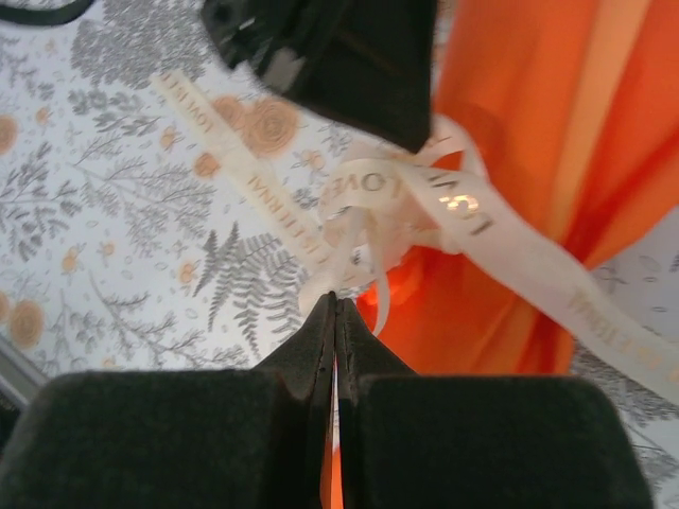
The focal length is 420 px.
Q1. Find the depth of pixel [452, 128]. Reply in plain English.
A1. Pixel [452, 128] appears at a camera distance of 17.8 cm.

Q2. Pixel [179, 107] farther than pixel [399, 189] by? Reply in plain English.
A2. Taking pixel [399, 189] as the reference, pixel [179, 107] is farther away by 15.5 cm.

Q3. Give the depth of pixel [125, 189] relative to the camera. Reply in plain English.
A3. The camera is separated from pixel [125, 189] by 33.0 cm.

Q4. Please report the distance between the lens and pixel [585, 75]. Reply in plain English.
A4. The distance from the camera to pixel [585, 75] is 18.2 cm.

Q5. Not the pixel distance, the real one: how far is pixel [452, 128] from pixel [18, 266]? Reply in plain English.
A5. Measured point to point, pixel [452, 128] and pixel [18, 266] are 38.0 cm apart.

